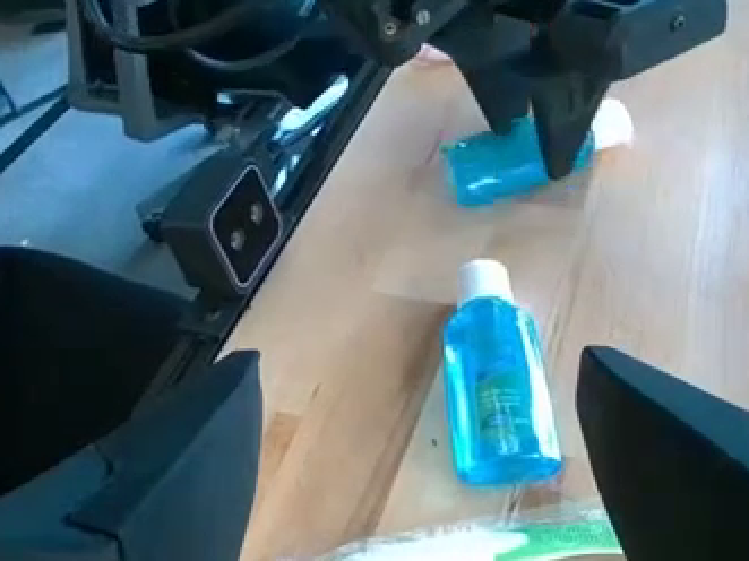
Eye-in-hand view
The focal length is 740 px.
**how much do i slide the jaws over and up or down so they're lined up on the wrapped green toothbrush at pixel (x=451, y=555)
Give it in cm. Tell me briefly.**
1.7 centimetres to the right and 11.8 centimetres down.

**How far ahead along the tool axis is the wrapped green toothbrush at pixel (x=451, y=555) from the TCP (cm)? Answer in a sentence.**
That'd be 8.8 centimetres.

